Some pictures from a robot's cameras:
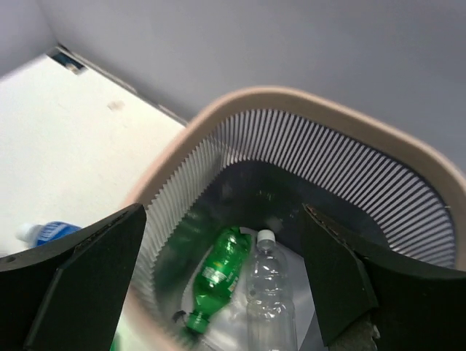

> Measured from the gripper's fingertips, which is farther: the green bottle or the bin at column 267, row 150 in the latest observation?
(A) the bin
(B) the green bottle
(B)
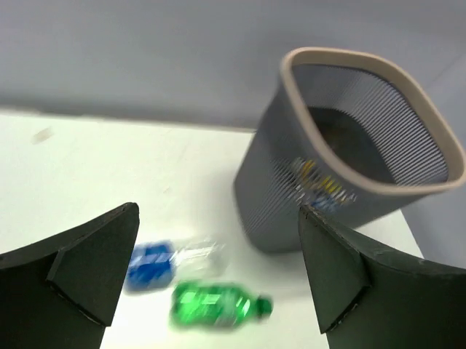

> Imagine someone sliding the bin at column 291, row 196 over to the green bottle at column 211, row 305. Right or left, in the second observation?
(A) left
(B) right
(A)
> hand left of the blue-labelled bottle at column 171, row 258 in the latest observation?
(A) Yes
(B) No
(B)
